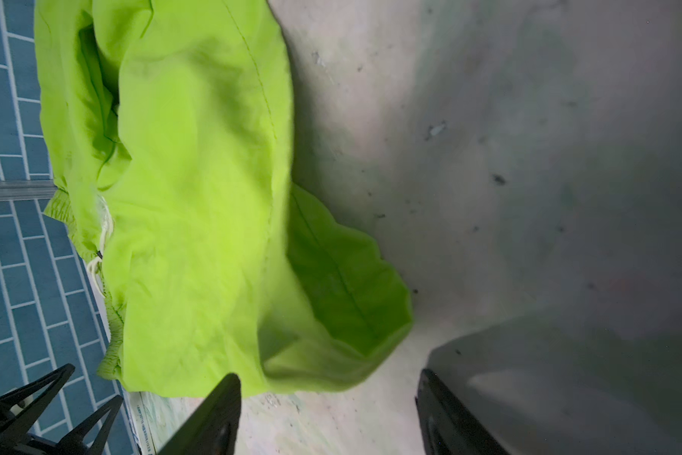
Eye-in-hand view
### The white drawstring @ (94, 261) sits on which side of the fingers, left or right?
Left.

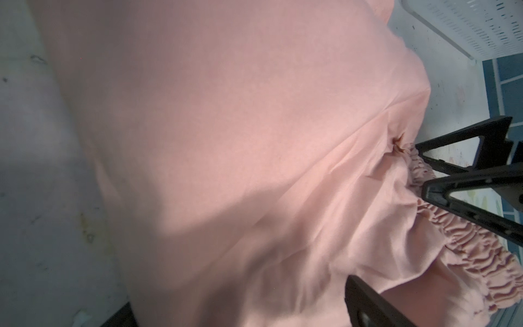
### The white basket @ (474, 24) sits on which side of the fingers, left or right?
Right.

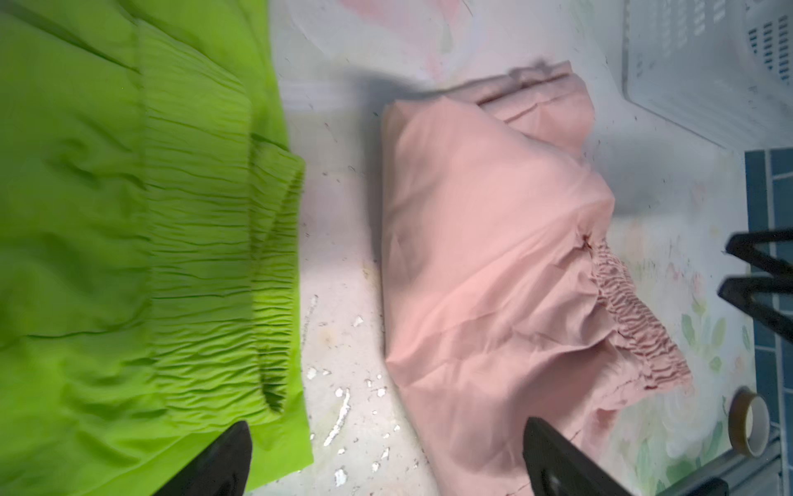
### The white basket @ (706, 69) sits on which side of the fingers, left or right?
Right.

